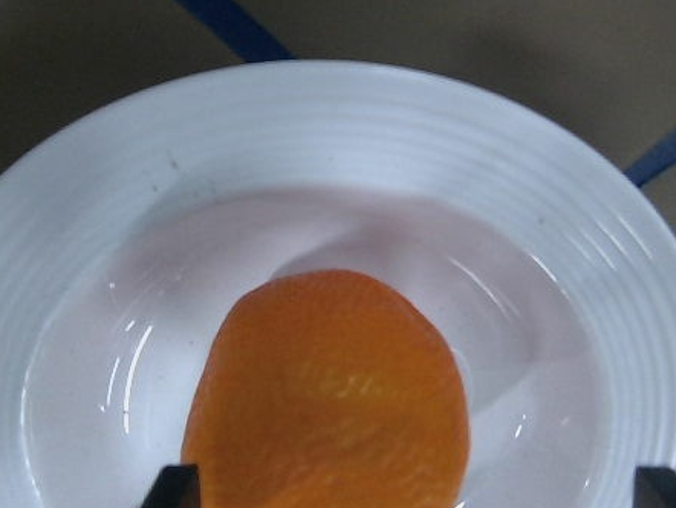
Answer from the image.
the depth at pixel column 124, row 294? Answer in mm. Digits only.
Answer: 189
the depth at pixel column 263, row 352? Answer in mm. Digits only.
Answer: 156
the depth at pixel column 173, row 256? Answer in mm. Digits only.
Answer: 185
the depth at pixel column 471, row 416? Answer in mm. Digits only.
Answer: 223
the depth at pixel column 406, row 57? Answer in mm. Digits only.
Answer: 187
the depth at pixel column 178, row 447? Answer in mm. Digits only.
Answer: 223
